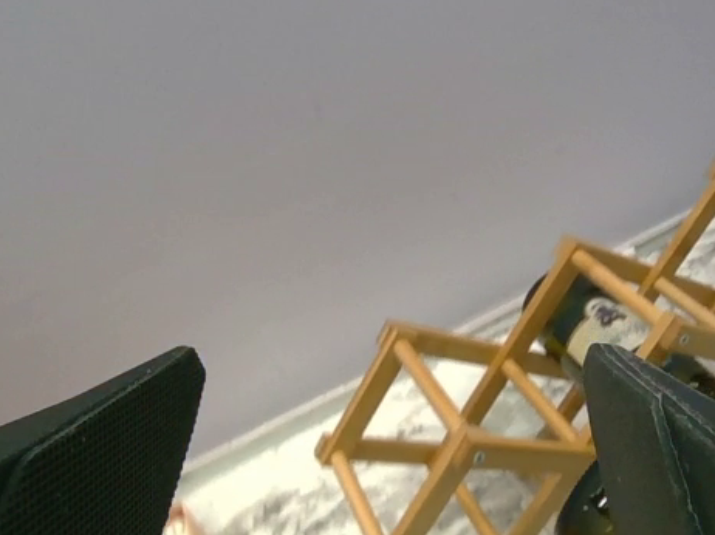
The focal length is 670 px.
Q1. Of left or right, which half of the picture lacks the part of the light wooden wine rack seen at (711, 331)?
A1. Left

Q2. If you kept only the pixel columns with index below width / 2, would the bottle seen at (588, 320) still be visible?
A2. No

Q3. With the gripper at the image centre, which of its sides is less likely to bump the bottle seen at (588, 320), right or left?
A3. Left

